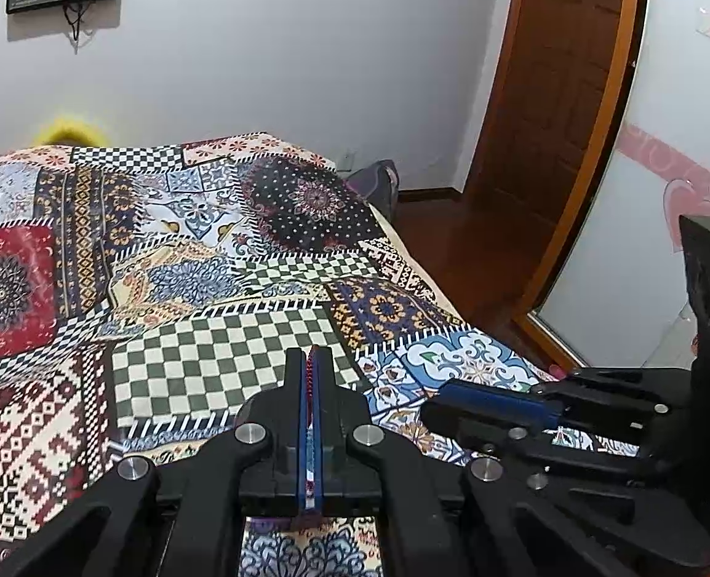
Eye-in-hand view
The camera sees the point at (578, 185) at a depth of 41 in.
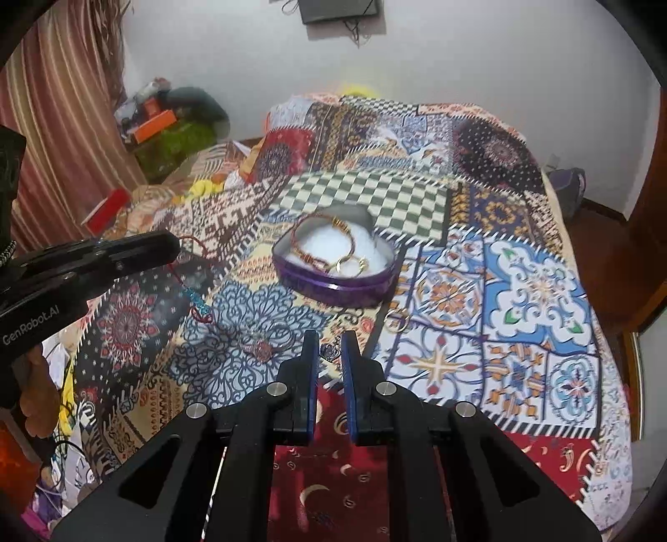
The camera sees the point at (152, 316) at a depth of 9 in.
